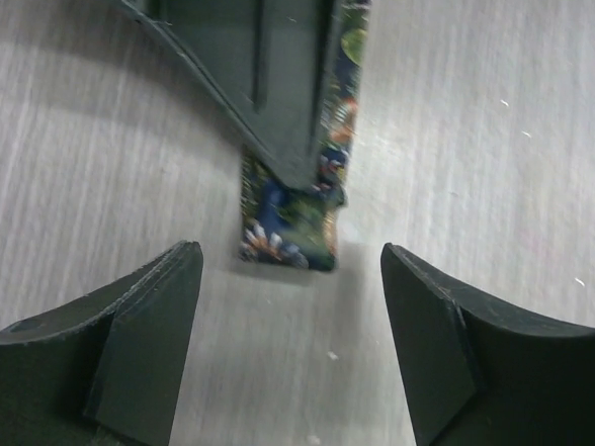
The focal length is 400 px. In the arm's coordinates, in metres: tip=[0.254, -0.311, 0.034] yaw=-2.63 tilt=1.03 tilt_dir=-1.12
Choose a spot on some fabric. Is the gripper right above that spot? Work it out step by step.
Fabric: pixel (289, 224)
Where the gripper would land: (288, 254)
Offset right in the image ≈ 0.000 m
Offset up in the image ≈ 0.013 m
Image right, in the arm's axes = (cos(yaw), sin(yaw)) = (cos(-2.63), sin(-2.63)) = (-0.872, -0.490)
Image up, in the arm's axes = (-sin(yaw), cos(yaw)) = (0.490, -0.872)
Move = offset right × image right + offset up × image up = 0.000 × (-0.872, -0.490) + 0.013 × (0.490, -0.872) = (0.006, -0.011) m
New position = tip + move = (0.254, -0.311) + (0.006, -0.011) = (0.260, -0.322) m
Distance to move = √(0.006² + (-0.011)²) = 0.013 m
Lined up (within 0.02 m)? 0.013 < 0.02, so yes
